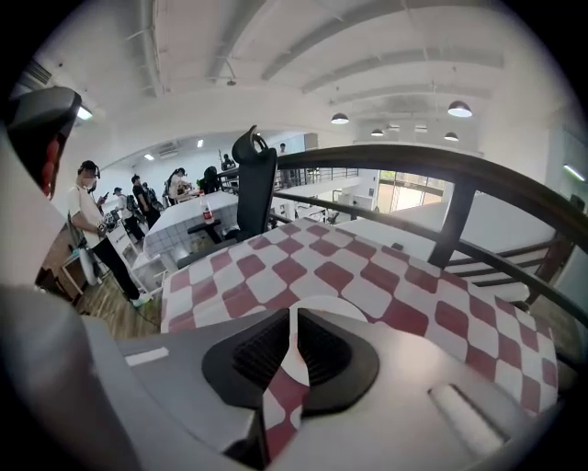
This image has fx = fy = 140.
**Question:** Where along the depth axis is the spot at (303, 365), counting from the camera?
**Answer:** 154 mm.

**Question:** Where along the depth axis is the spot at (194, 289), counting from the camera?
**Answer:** 302 mm.

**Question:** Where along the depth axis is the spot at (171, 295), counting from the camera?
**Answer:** 280 mm.

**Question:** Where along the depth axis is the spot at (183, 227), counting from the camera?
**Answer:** 826 mm.

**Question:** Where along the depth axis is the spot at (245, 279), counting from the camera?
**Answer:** 327 mm.

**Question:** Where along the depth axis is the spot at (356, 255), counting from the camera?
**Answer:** 360 mm.

